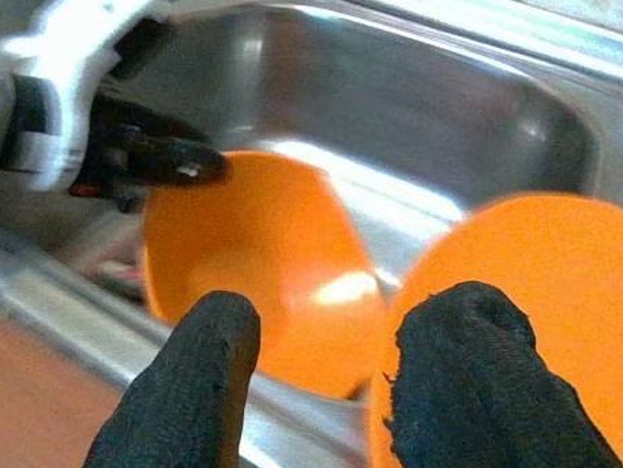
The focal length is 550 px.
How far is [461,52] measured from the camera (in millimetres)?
477

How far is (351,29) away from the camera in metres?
0.511

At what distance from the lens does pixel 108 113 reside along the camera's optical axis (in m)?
0.279

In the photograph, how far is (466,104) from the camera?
0.487 m

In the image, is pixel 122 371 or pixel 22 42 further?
pixel 22 42

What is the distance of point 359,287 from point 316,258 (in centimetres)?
3.9

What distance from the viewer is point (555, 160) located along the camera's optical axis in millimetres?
432

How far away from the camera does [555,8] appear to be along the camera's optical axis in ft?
1.688

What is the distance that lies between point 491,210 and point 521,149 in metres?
0.257

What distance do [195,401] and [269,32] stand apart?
0.504 m

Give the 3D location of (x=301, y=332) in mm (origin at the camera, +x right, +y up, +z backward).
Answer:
(-7, -72, -400)

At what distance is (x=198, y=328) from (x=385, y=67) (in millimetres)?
463

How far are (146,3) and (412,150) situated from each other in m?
0.326

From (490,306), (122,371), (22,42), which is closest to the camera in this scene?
(490,306)

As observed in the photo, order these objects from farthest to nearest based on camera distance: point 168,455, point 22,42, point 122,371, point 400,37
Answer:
point 400,37 → point 22,42 → point 122,371 → point 168,455

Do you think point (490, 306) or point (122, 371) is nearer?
point (490, 306)

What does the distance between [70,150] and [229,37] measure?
291mm

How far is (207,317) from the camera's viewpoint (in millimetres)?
90

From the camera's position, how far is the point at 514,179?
0.475m

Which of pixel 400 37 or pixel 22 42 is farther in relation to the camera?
pixel 400 37

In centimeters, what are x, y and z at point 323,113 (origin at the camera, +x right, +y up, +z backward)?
(1.2, 12.0, -55.6)

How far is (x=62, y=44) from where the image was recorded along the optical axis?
0.853 ft

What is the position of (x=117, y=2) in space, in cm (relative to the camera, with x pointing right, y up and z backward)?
(-9.1, 10.9, -25.7)
